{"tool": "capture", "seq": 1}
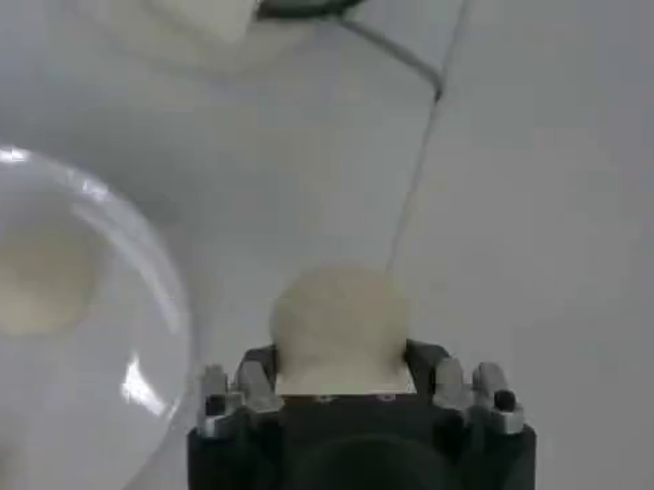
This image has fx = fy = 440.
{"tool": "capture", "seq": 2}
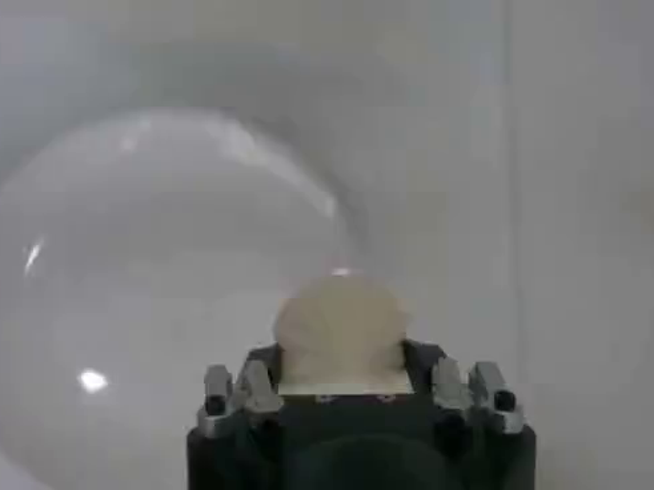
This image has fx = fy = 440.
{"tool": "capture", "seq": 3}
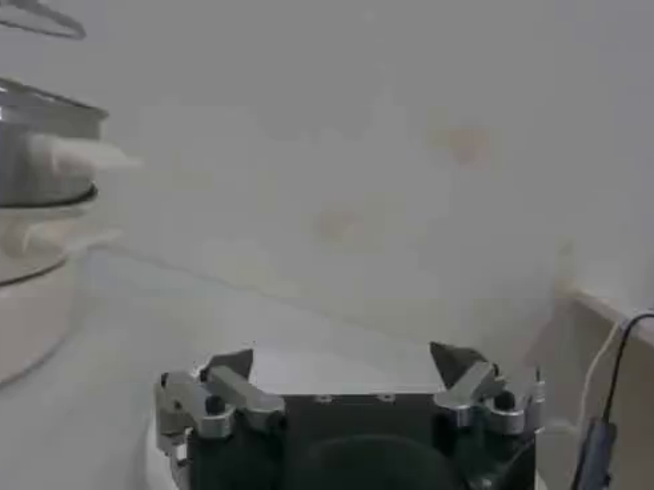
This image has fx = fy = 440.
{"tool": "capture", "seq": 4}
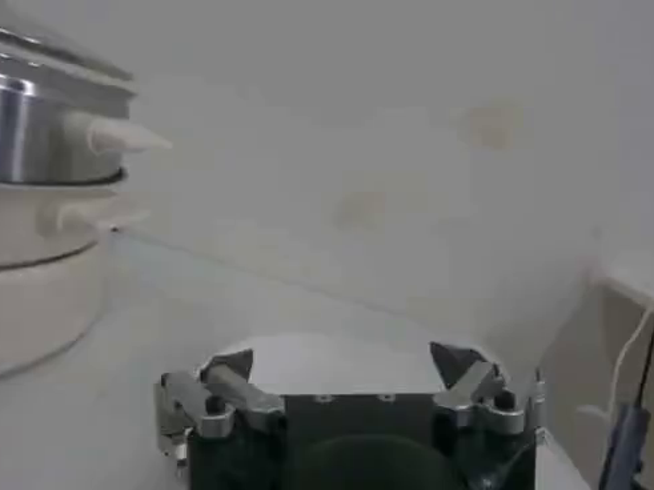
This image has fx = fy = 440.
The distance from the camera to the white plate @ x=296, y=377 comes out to 41.0 centimeters.
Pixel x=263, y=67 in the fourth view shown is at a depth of 61.8 centimeters.
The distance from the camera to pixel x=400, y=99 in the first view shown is 53.0 centimeters.
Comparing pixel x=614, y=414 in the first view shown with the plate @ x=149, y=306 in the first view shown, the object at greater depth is pixel x=614, y=414 in the first view shown.
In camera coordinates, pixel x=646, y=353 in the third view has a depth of 49.1 centimeters.
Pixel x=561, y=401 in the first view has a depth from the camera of 70.3 centimeters.
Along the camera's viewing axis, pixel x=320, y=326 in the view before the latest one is 63.1 centimeters out.
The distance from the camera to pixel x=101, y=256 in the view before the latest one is 65.1 centimeters.
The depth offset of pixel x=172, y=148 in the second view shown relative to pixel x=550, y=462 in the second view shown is -12.2 centimeters.
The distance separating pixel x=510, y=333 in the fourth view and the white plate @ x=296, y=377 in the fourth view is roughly 42.2 centimeters.
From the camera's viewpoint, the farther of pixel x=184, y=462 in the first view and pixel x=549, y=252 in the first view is pixel x=549, y=252 in the first view.
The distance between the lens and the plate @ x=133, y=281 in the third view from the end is 34.4 centimeters.
